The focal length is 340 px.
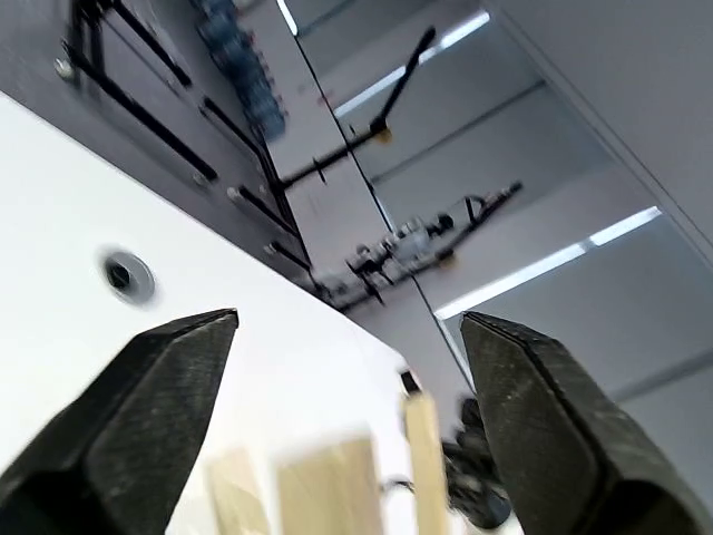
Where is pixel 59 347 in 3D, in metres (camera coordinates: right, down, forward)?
(-0.206, 0.038, 0.235)

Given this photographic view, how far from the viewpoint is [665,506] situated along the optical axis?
0.210 ft

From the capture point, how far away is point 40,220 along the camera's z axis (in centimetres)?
26.2

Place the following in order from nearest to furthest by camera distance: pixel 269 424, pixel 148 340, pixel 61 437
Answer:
pixel 61 437 → pixel 148 340 → pixel 269 424

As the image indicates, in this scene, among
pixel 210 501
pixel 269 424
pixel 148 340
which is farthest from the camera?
pixel 269 424

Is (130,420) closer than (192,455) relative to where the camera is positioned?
Yes

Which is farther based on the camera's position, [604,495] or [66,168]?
[66,168]

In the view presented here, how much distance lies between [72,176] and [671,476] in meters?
0.428

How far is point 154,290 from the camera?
338mm

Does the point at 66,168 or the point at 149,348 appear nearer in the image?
the point at 149,348

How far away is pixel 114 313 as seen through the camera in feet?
0.939

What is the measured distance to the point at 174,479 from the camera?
69 millimetres

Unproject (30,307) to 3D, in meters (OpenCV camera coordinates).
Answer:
(-0.221, 0.010, 0.229)

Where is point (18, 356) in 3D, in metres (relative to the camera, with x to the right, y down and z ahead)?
(-0.210, 0.040, 0.209)

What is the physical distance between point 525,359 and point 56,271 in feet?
1.059

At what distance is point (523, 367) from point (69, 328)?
11.85 inches

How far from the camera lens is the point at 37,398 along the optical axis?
0.208 meters

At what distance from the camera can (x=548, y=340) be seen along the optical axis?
73 millimetres

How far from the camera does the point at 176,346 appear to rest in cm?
6.8

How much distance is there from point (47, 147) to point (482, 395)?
1.315 ft

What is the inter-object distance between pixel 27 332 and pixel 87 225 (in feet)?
0.398

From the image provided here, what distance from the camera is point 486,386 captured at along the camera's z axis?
0.291 feet

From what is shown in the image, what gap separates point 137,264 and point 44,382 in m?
0.147
